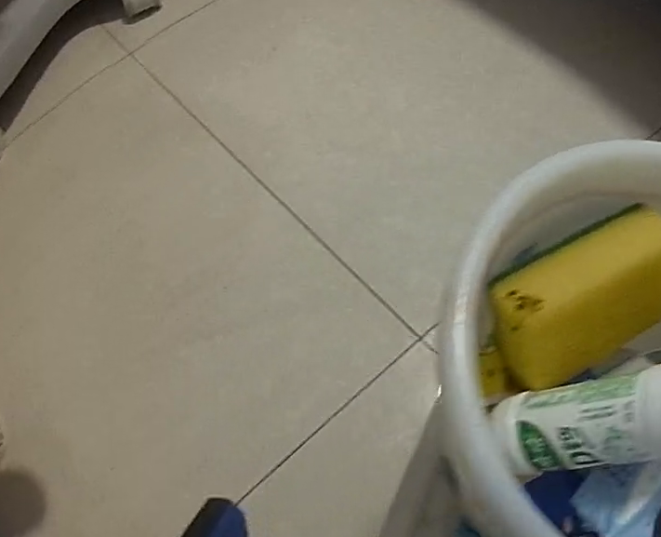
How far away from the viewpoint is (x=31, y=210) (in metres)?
0.636

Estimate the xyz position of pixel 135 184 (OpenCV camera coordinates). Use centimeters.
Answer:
(-22.6, -10.0, 62.9)

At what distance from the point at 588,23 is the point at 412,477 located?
0.684 meters

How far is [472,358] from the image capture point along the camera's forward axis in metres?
0.170

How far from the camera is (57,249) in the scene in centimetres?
60.1

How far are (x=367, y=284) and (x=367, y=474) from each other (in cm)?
17.5

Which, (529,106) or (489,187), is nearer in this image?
(489,187)

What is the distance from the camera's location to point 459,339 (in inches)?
6.78

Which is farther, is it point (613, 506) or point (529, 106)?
point (529, 106)

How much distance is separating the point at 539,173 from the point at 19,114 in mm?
782

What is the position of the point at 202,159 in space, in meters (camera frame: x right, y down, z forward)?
(-0.147, -0.124, 0.633)

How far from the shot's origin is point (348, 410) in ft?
1.572

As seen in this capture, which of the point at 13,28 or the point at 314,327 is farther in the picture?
the point at 13,28

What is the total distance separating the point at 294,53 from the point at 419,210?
29.5cm

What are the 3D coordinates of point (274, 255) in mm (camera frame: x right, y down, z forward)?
(-55, -13, 561)

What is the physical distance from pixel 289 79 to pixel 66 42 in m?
0.418

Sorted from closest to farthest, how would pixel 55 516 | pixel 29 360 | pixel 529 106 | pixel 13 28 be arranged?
pixel 55 516 < pixel 29 360 < pixel 529 106 < pixel 13 28

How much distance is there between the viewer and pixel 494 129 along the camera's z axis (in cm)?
61.3

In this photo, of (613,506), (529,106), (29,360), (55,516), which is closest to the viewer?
(613,506)

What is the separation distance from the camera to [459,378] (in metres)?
0.167

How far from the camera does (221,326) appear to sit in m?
0.531

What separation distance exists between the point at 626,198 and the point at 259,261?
1.276 feet

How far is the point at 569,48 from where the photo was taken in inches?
26.69
